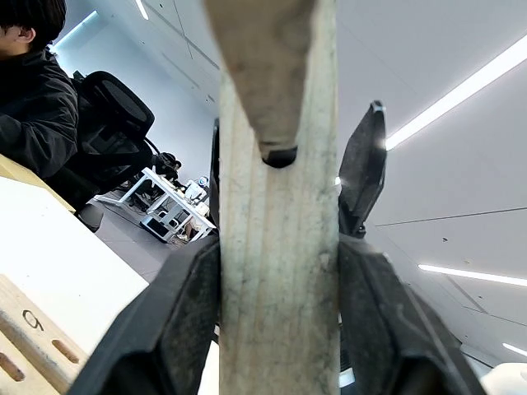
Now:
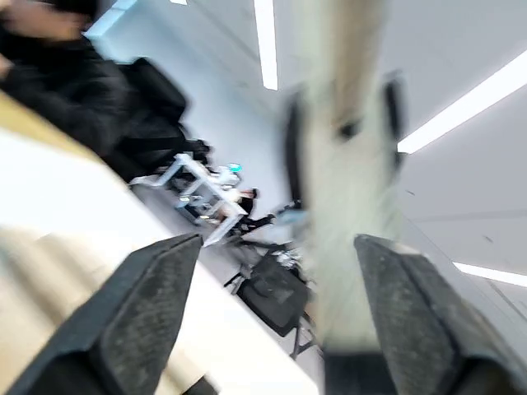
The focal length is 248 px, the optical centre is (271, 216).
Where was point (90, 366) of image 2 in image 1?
on the gripper
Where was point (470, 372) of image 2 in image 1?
on the gripper
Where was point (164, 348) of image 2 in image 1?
on the gripper
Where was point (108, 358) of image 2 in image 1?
on the gripper
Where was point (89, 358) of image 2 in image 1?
on the gripper
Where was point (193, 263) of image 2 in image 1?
on the gripper
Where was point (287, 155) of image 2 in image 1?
moved
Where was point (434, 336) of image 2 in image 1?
on the gripper
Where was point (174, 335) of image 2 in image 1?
on the gripper
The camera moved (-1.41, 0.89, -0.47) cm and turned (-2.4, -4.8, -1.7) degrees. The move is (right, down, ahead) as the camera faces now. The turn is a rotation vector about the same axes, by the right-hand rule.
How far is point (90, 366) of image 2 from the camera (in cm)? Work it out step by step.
In image 1: it moves with the camera, so can't triangulate
Depth ≈ 5.1 cm
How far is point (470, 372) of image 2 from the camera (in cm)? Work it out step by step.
In image 1: it moves with the camera, so can't triangulate
Depth ≈ 4.9 cm
